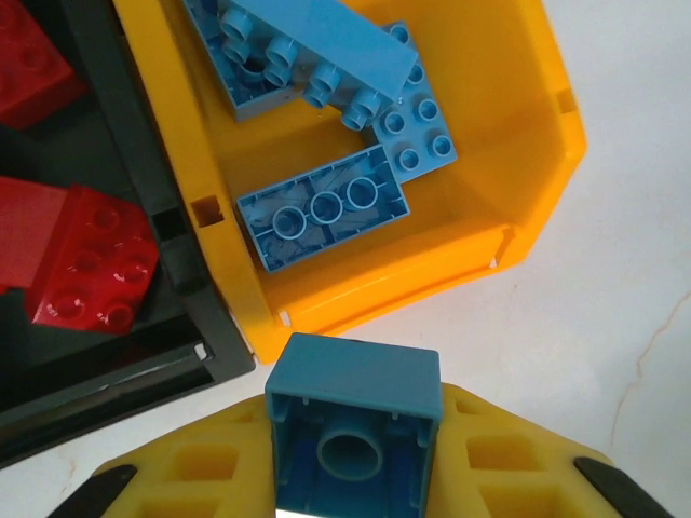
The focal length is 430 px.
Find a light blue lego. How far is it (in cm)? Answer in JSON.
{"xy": [411, 130], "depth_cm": 17.7}
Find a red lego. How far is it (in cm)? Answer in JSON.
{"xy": [99, 261], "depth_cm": 14.4}
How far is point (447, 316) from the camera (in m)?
0.209
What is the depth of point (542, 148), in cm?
14.0
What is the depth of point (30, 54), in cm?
14.4
